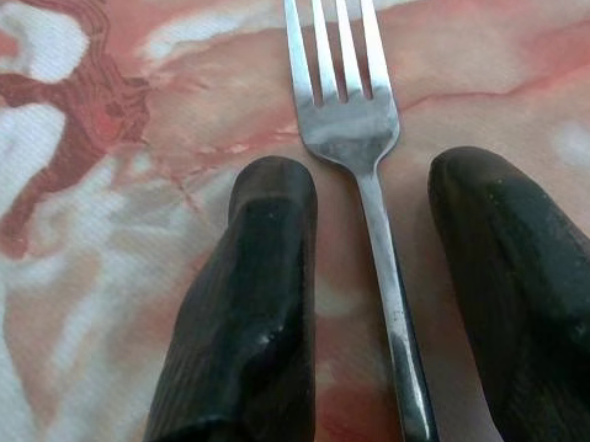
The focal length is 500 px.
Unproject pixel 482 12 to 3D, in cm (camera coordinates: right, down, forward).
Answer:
(5.4, -6.0, 13.8)

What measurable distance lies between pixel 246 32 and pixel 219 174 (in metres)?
0.048

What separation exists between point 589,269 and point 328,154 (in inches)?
2.62

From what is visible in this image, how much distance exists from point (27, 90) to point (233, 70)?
0.056 m

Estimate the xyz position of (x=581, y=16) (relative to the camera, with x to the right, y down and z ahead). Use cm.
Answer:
(8.2, -5.8, 13.3)

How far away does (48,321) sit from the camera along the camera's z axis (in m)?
0.104

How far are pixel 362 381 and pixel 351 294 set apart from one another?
0.054 feet

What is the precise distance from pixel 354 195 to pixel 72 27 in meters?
0.102

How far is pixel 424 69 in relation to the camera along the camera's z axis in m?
0.128

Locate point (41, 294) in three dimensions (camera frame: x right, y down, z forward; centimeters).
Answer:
(-5.2, 1.5, 10.7)

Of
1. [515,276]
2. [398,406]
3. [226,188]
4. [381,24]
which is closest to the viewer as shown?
[515,276]

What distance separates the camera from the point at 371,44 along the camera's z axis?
131mm

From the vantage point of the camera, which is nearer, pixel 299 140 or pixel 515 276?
pixel 515 276

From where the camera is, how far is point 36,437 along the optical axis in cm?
9.3

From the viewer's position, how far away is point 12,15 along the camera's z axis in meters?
0.155

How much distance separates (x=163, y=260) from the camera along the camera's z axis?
0.359 feet

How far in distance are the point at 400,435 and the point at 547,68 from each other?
10.0cm

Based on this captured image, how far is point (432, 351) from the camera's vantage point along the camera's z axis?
9.1 centimetres

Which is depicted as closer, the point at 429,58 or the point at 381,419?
the point at 381,419

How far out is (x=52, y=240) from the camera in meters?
0.114

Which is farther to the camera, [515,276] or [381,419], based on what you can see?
[381,419]

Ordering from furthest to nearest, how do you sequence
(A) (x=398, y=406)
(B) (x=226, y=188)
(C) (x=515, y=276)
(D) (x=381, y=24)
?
(D) (x=381, y=24), (B) (x=226, y=188), (A) (x=398, y=406), (C) (x=515, y=276)

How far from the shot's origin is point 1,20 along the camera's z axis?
0.154 meters
